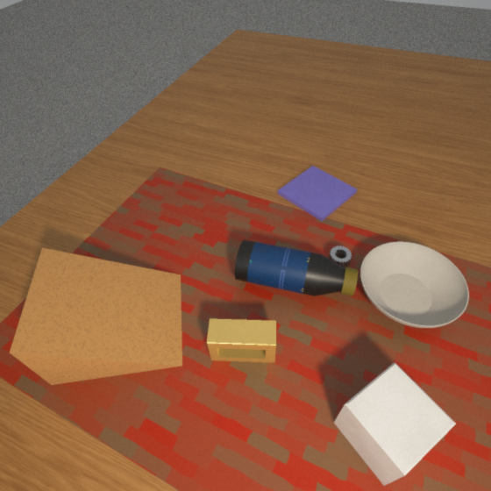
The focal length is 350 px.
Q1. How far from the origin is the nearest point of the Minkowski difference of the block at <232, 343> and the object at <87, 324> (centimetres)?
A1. 2.9

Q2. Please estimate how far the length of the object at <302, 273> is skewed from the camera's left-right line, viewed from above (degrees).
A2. 16

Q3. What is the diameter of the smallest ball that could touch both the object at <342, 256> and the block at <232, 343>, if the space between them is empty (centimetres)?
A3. 11.5

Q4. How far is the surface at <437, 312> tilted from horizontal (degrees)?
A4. 34

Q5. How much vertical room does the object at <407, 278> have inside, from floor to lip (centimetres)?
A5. 2.7

